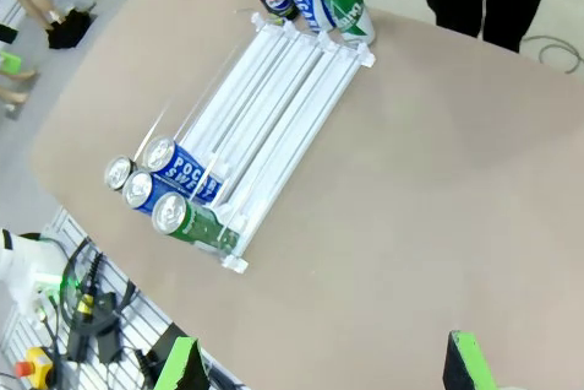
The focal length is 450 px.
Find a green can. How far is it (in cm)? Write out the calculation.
Position in the image: (189, 222)
Endpoints: (187, 242), (204, 208)
Size in the image = √((204 − 187)² + (242 − 208)²) = 38 px
Actual size ≈ 4.8 cm
Depth = focal length × actual size ÷ size in the image = 450 × 4.8 ÷ 38 = 56.8 cm
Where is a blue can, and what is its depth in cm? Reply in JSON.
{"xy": [142, 191], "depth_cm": 54.0}
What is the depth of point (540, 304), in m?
0.484
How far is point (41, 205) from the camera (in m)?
2.179
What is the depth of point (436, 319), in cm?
51.9
